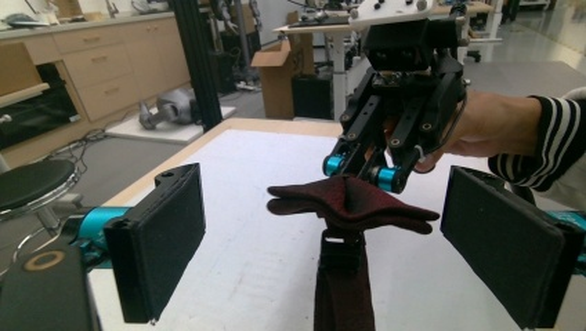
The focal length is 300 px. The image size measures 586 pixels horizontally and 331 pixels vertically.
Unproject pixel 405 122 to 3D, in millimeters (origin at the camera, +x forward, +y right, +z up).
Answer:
(201, 75, 29)

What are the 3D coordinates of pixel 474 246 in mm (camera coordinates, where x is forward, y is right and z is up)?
(80, 49, -22)

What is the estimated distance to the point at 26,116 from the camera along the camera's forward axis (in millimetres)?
2165

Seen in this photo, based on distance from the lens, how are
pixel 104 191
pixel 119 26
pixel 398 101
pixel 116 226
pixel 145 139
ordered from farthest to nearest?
pixel 119 26 > pixel 145 139 > pixel 104 191 > pixel 398 101 > pixel 116 226

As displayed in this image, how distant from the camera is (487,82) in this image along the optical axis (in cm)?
277.9

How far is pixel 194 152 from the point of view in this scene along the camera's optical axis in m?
0.621

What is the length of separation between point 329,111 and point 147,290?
2.167 m

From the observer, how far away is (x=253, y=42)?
3.633 metres

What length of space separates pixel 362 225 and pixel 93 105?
3.035 m

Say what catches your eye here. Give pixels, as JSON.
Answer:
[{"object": "bow tie", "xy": [353, 204]}]

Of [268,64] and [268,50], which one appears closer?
[268,64]

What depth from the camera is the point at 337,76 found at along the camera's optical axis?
2043 millimetres

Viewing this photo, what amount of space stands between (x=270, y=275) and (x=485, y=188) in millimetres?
271

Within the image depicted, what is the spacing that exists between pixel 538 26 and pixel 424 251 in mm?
5139

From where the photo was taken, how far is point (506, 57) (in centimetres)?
342.7

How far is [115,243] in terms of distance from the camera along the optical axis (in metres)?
0.061

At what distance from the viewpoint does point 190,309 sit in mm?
285
